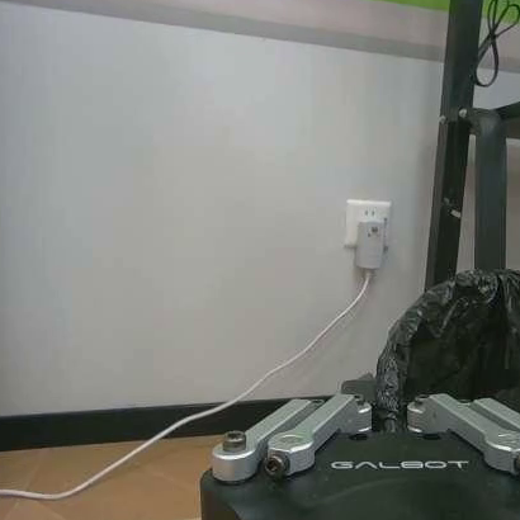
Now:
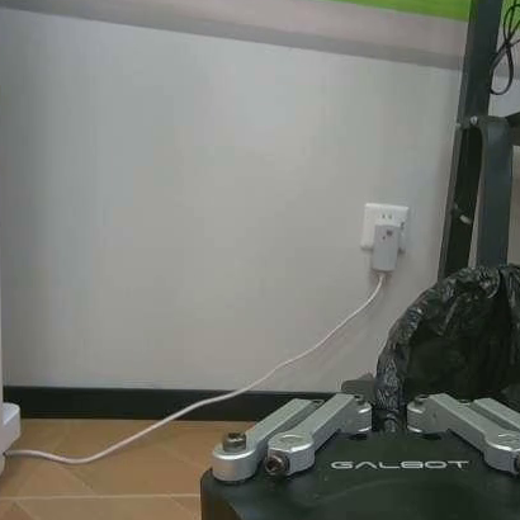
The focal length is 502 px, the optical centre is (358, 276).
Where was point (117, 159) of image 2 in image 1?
[79, 162]
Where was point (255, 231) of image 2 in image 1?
[235, 234]
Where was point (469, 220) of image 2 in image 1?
[459, 215]
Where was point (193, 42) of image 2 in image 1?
[159, 32]
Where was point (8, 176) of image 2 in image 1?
out of view
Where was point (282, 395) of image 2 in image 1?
[275, 400]
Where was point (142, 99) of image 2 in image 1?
[104, 95]
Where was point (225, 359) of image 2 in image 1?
[208, 371]
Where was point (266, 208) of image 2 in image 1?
[246, 209]
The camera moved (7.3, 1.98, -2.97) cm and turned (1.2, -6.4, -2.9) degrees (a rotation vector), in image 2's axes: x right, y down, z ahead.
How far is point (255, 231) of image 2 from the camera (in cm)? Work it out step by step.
In image 1: (235, 234)
Lens distortion: small
Corrected for the turn = (235, 234) rotated by (-1.2, 6.4, 2.9) degrees = (295, 241)
Shift in x = 295 - 255 = 40 px
Pixels from centre = 295 - 358 = -63 px
Depth = (focal length * move right - pixels from centre * move ahead) / shift = (502 * 7.3 - (-63) * (-2.97)) / 40 = (3664.6 - 187.11) / 40 = 3477.49 / 40 = 86.9 cm
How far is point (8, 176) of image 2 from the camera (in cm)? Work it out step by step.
In image 1: out of view, so can't triangulate
Estimated depth: about 80.1 cm
